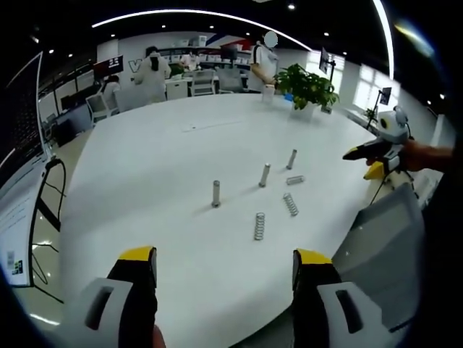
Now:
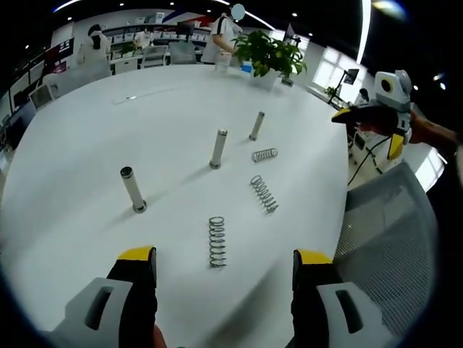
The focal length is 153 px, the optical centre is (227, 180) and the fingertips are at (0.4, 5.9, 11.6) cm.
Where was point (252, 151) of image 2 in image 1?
[287, 177]
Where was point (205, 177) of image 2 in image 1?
[256, 192]
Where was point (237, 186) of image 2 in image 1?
[275, 199]
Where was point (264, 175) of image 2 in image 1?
[293, 193]
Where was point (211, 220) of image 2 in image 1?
[257, 215]
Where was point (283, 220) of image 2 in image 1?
[303, 221]
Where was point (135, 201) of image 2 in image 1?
[215, 200]
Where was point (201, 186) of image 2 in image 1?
[253, 197]
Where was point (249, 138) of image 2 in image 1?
[286, 168]
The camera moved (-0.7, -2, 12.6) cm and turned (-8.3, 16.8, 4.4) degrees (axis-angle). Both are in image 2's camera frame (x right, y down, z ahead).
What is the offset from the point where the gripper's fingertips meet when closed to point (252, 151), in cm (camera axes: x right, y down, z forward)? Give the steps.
Same point in image 1: (287, 177)
Lens distortion: too large to triangulate
Depth ≈ 26.2 cm
Right of the camera ≈ 4.2 cm
Down from the camera ≈ -5.1 cm
From the fingertips = (right, down, depth) - fingertips = (4.2, -5.1, 26.2) - (0.4, 5.9, 11.6) = (3.8, -11.0, 14.6) cm
Between the fingers? no
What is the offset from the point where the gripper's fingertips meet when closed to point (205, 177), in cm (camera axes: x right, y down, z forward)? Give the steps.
Same point in image 1: (256, 192)
Lens distortion: small
Without the rotation = (256, 192) rotated by (8.3, -16.8, -4.4) degrees = (211, 169)
Shift in y = 169 - 177 = -8 px, too small to triangulate
Depth ≈ 20.0 cm
Right of the camera = (x - centre x) × depth / focal length = (205 - 227) × 20.0 / 153 = -2.9 cm
Down from the camera = (y - centre y) × depth / focal length = (177 - 180) × 20.0 / 153 = -0.4 cm
From the fingertips = (right, down, depth) - fingertips = (-2.9, -0.4, 20.0) - (0.4, 5.9, 11.6) = (-3.3, -6.3, 8.4) cm
Between the fingers? no
